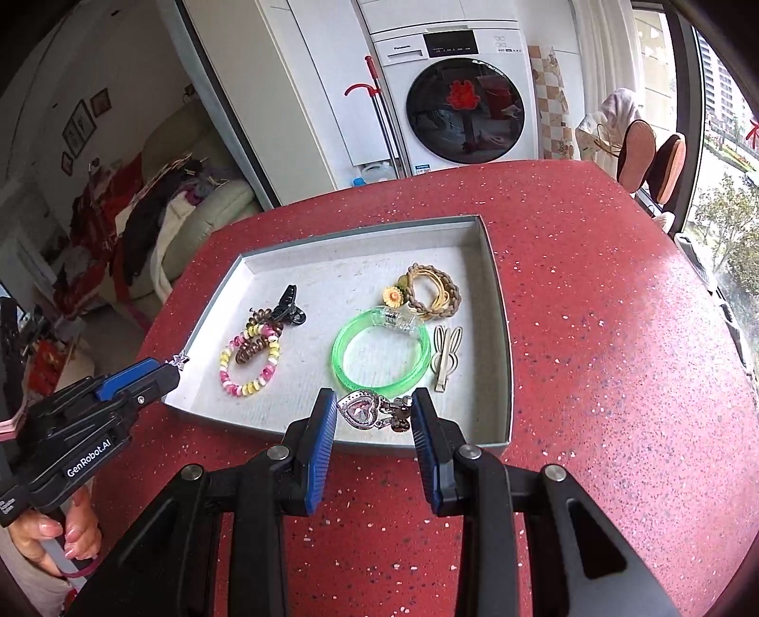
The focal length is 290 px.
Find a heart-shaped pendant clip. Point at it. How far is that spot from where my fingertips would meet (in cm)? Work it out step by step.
Where the fingertips would meet: pixel (373, 404), depth ~ 12.9 cm
Heart-shaped pendant clip: pixel (363, 410), depth ~ 12.3 cm
Ahead = object depth - fingertip depth = 12.3 - 12.9 = -0.6 cm
Right of the fingertips ~ -0.5 cm
Down from the fingertips ~ 0.1 cm
Distance = sqrt(ahead**2 + right**2 + down**2) = sqrt((-0.6)**2 + (-0.5)**2 + 0.1**2) = 0.8 cm
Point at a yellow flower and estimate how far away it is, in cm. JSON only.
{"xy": [392, 296], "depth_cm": 24.2}
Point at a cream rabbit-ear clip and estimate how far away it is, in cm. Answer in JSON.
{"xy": [446, 358], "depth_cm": 20.5}
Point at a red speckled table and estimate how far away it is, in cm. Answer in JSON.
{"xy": [593, 332], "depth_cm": 18.3}
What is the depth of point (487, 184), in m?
0.35
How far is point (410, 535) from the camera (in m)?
0.14
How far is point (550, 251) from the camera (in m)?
0.25
